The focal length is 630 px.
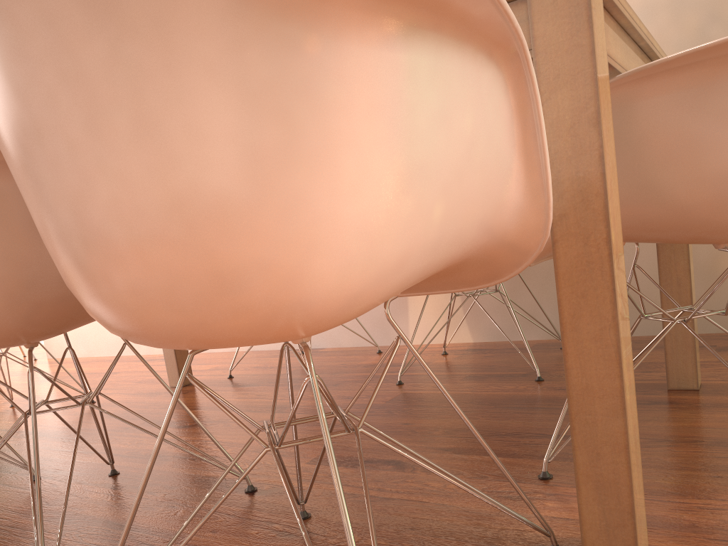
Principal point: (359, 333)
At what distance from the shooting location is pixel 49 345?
4605mm

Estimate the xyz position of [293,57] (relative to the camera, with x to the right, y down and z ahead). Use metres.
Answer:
(-0.05, -0.22, 0.51)

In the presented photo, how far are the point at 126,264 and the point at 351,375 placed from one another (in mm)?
1898

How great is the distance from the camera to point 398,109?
22.4 inches

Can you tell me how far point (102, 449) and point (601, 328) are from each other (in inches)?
62.6

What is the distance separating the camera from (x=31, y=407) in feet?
3.60

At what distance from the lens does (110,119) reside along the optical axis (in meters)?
0.53

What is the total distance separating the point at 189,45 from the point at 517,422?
130cm

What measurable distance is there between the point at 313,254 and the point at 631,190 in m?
0.72

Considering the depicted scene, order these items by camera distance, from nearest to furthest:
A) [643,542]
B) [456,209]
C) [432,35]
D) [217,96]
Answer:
[217,96] → [432,35] → [456,209] → [643,542]

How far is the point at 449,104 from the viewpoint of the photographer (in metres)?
0.63

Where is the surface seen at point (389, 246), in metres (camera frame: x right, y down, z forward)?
(0.03, -0.09, 0.62)

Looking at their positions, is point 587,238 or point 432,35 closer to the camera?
point 432,35

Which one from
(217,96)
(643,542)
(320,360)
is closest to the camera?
(217,96)

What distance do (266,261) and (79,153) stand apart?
0.19 meters

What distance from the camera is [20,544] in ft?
4.19

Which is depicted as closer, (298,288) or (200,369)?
(298,288)

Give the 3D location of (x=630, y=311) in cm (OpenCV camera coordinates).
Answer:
(105, -9, 243)

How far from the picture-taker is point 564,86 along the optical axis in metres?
0.79

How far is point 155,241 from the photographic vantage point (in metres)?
0.57

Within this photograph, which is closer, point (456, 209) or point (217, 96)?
point (217, 96)

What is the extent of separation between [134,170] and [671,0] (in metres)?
2.29

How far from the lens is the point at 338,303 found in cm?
62
